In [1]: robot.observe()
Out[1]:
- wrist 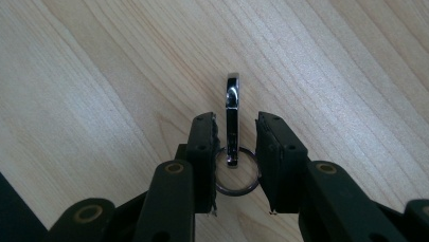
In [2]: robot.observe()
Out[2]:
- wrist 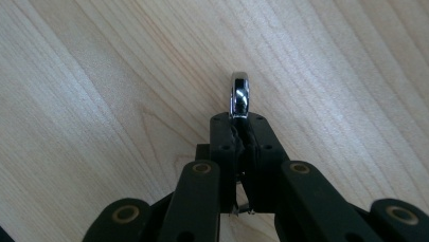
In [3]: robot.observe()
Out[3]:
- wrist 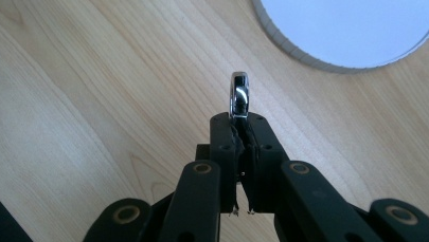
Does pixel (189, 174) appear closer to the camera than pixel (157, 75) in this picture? yep
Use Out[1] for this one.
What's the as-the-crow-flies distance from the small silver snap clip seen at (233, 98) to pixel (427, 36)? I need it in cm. 10.8
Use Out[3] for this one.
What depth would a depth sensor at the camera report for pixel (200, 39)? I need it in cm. 19.4
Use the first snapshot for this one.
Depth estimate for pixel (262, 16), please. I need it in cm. 12.2
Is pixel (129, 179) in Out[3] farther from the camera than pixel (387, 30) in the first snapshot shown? yep
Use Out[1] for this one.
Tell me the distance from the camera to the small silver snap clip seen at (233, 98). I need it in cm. 9.7
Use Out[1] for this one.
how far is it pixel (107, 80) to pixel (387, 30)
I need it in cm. 15.4
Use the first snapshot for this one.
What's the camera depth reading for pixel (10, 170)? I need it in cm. 14.2
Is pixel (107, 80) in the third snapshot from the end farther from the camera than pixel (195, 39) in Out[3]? nope
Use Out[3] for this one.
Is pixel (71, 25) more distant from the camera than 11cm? yep
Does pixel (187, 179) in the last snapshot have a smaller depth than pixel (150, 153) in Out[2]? yep
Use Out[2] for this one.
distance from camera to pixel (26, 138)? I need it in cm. 11.6
